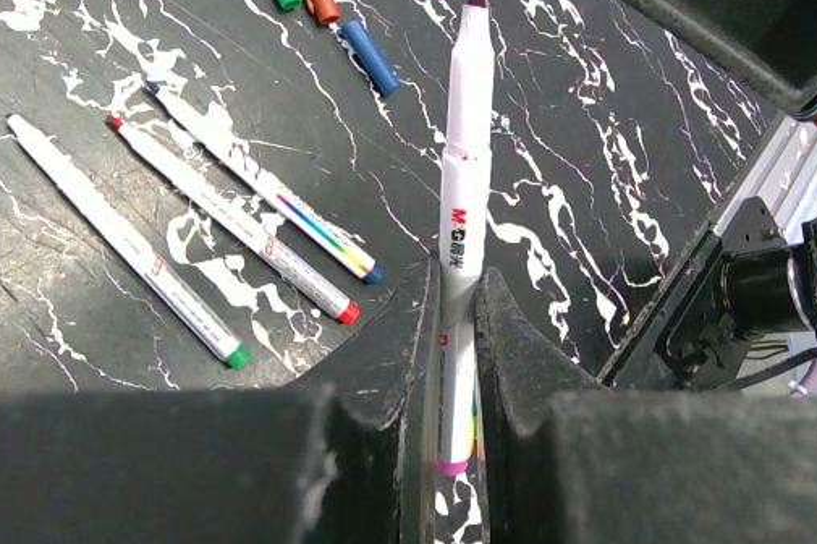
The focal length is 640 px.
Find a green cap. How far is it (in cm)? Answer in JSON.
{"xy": [238, 358], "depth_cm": 25.9}
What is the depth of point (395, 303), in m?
0.12
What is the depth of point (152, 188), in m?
0.26
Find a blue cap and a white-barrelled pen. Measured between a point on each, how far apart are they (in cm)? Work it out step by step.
Blue cap: pixel (371, 57), depth: about 33.4 cm
White-barrelled pen: pixel (76, 187), depth: about 24.1 cm
Gap across the image: about 12.1 cm
Depth gap = 33.4 - 24.1 = 9.3 cm
Straight-line distance = sqrt(gap across the image^2 + depth gap^2) = sqrt(12.1^2 + 9.3^2) = 15.3 cm
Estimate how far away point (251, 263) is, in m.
0.28
